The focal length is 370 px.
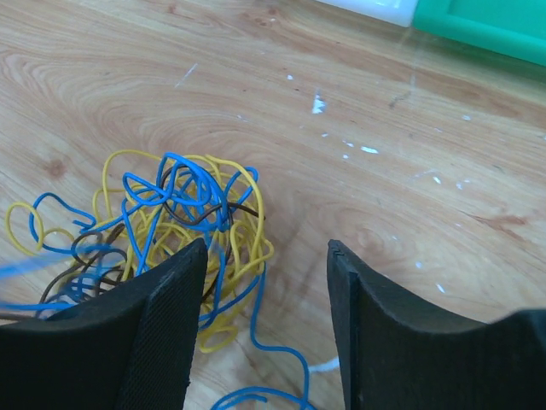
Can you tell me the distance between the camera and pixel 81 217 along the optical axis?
22.3cm

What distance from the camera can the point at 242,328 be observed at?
0.180 meters

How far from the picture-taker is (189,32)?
0.259 m

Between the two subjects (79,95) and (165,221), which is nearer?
(165,221)

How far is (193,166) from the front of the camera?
7.10 inches

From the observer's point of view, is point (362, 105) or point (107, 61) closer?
point (362, 105)

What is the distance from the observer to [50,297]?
0.684 feet

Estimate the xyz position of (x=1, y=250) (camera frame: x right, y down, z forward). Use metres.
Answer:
(-0.166, 0.028, 0.227)

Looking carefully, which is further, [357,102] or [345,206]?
[357,102]

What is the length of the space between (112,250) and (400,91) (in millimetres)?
186

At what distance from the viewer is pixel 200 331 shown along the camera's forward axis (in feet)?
0.587

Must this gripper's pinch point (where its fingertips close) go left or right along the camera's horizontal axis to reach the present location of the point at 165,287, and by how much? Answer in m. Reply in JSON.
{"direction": "left", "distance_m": 0.026}

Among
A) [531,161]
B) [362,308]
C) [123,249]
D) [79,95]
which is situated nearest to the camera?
[362,308]

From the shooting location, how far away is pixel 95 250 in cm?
21.1

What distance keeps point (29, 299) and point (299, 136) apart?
180 mm

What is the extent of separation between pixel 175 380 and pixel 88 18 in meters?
0.292

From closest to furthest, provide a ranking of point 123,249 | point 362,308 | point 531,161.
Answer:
point 362,308 < point 531,161 < point 123,249

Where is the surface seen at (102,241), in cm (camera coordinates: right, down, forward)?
(-9.7, 2.1, 21.1)

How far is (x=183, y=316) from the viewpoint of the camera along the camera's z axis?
113 millimetres

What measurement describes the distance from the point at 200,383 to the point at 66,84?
225 mm

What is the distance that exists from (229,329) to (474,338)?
15.3 centimetres

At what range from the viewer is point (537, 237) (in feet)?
0.543

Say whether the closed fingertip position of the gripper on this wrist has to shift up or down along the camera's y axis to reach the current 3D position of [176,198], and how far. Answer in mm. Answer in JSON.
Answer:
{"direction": "up", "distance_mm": 22}

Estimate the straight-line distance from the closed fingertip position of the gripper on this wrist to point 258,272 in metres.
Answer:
0.039

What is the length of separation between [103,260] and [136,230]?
3.0cm

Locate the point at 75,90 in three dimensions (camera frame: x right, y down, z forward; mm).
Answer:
(-140, -81, 262)

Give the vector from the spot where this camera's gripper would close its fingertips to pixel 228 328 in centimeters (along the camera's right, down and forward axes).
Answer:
(-2.0, 4.2, 3.1)
